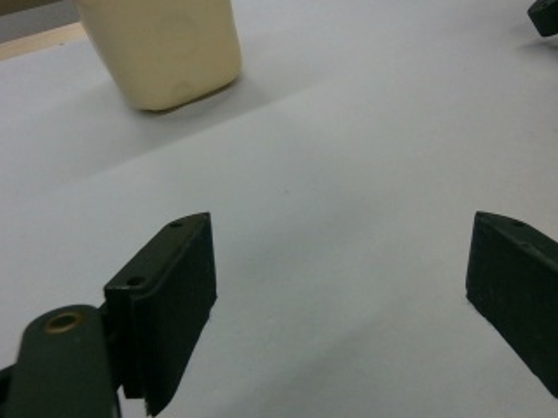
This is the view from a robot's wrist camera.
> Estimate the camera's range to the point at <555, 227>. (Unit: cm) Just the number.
16.5
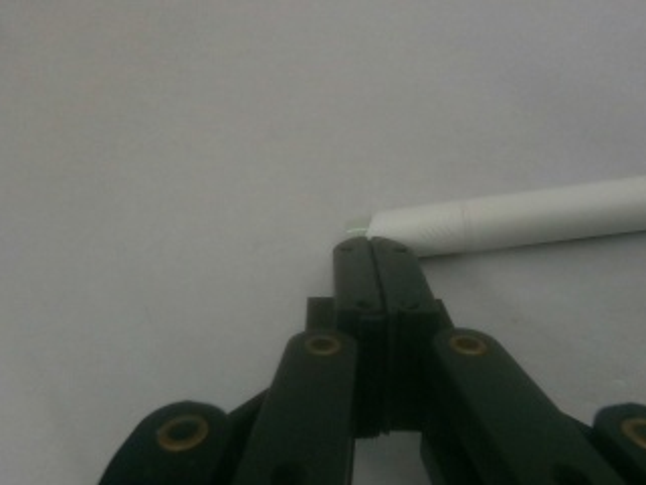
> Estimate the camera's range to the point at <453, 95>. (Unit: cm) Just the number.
13.1
